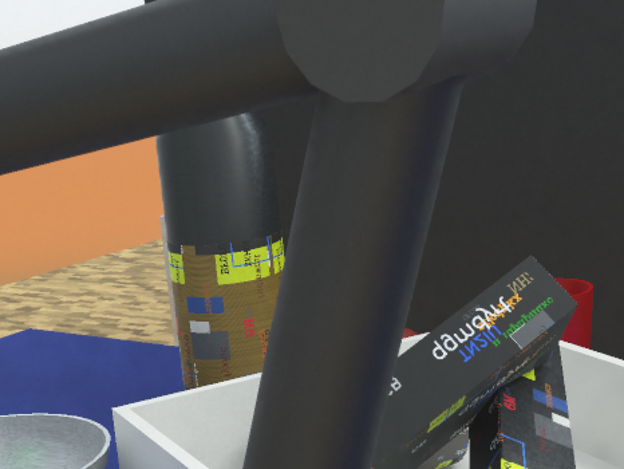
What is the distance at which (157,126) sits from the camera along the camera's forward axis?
40.4 centimetres

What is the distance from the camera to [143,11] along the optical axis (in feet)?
1.304

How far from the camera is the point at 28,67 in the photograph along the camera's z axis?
0.413 meters

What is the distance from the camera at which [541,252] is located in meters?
1.285

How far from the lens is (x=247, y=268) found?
0.959 meters

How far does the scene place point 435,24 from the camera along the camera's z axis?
0.332 metres

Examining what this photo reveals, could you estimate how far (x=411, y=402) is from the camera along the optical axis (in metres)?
0.657
